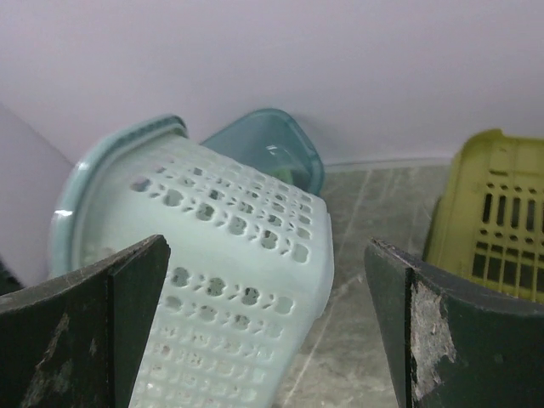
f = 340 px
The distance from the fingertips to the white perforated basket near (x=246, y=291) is 8cm.
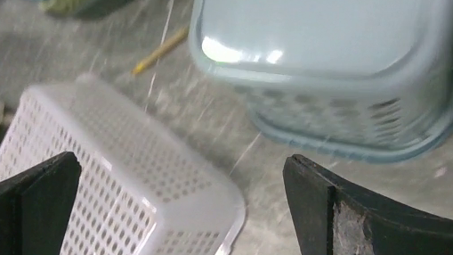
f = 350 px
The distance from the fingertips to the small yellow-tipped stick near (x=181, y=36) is 33cm.
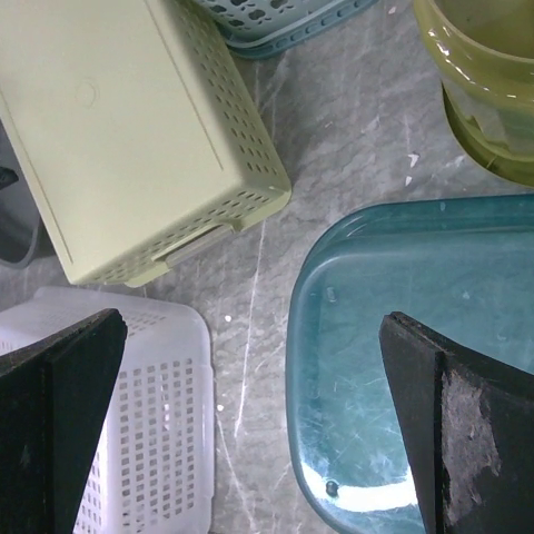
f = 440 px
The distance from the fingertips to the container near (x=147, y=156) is 24cm.
